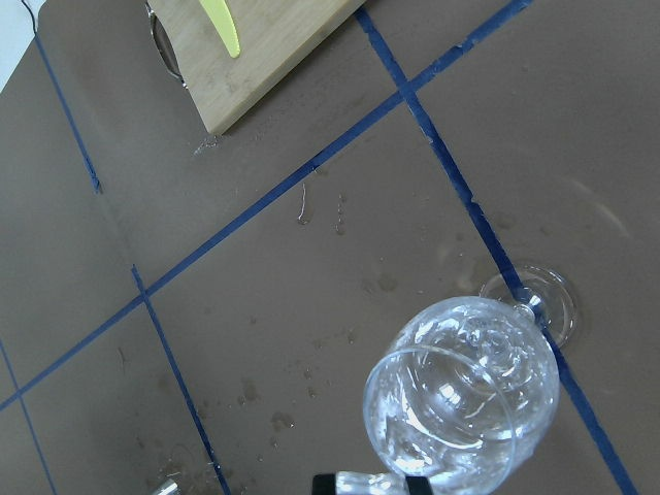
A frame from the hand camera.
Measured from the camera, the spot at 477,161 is 35.9 cm away.
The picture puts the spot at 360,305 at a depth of 42.6 cm.
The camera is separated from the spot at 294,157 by 44.8 cm.
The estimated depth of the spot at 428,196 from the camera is 38.3 cm.
